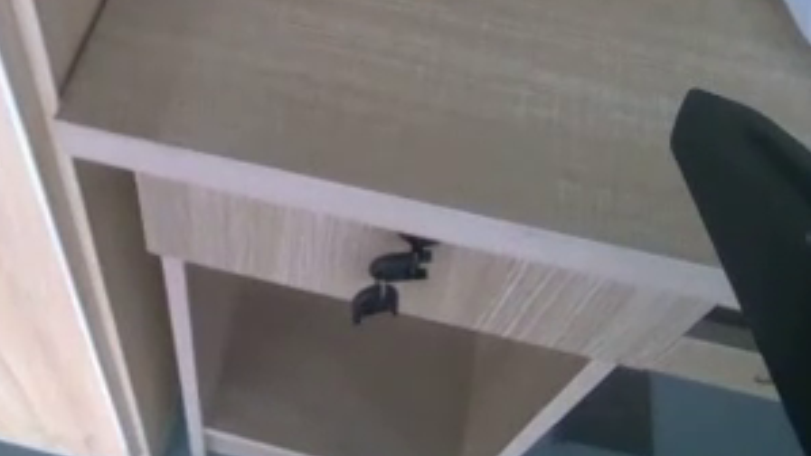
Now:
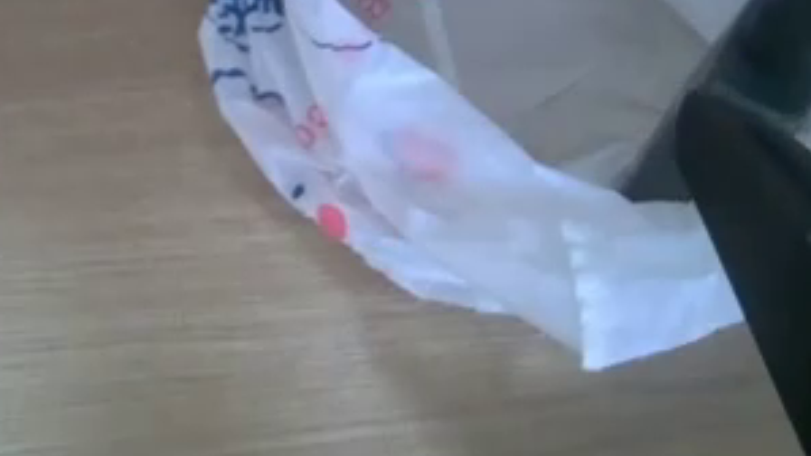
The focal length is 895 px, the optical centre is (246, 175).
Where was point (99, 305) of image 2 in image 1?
[639, 85]
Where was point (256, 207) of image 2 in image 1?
[780, 53]
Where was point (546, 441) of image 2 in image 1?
out of view
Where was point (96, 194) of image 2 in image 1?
[638, 6]
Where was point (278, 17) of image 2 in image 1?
out of view
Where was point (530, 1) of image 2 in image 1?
out of view
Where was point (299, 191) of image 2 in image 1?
out of view
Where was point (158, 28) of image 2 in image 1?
out of view
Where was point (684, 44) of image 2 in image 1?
out of view
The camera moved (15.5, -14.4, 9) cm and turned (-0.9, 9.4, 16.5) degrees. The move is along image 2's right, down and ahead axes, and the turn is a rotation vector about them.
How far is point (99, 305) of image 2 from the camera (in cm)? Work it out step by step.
Match in image 1: (639, 85)
Lens distortion: small
With the camera's turn undone = (639, 85) rotated by (0.9, -9.4, -16.5) degrees = (436, -6)
Shift in x = 436 - 99 = 337 px
Pixels from centre = 436 - 246 = 190 px
Depth = (focal length × move right - pixels from centre × move ahead) / shift = (895 × 15.5 - 190 × 9) / 337 = (13872.5 - 1710) / 337 = 12162.5 / 337 = 36.1 cm
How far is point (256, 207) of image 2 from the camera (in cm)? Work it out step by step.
Match in image 1: (780, 53)
Lens distortion: small
With the camera's turn undone = (780, 53) rotated by (0.9, -9.4, -16.5) degrees = (548, -68)
Shift in x = 548 - 256 = 292 px
Pixels from centre = 548 - 246 = 302 px
Depth = (focal length × move right - pixels from centre × move ahead) / shift = (895 × 15.5 - 302 × 9) / 292 = (13872.5 - 2718) / 292 = 11154.5 / 292 = 38.2 cm
